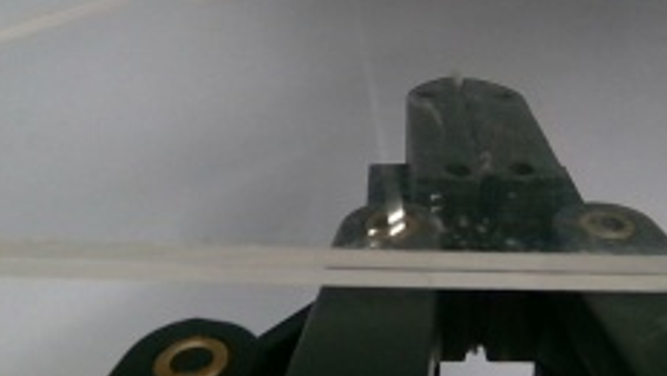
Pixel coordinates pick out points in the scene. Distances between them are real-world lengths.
[request] Report the point-to-point distance between the point at [372, 271] and the point at [61, 360].
[reply] The distance is about 7.6 cm.
[request] So how far away from us is the point at [472, 162] in this picture?
[reply] It's 8.4 cm away.
[request] The point at [61, 360] or the point at [372, 271], farther from camera?
[reply] The point at [61, 360] is deeper.
[request] Work out how far the point at [424, 311] is from the point at [472, 162].
[reply] 2.8 cm or so.
[request] Please estimate how far the point at [455, 208] lies from the point at [472, 199].
[reply] About 0.3 cm, straight-line.
[request] Distance of the point at [424, 311] from the lens?
[reply] I'd say 6.3 cm.
[request] does the point at [481, 320] sit further than 11 cm away from the lens
Return a boolean.
[reply] False
[request] Find the distance between the point at [455, 208] and the camera.
[reply] About 7.9 cm.
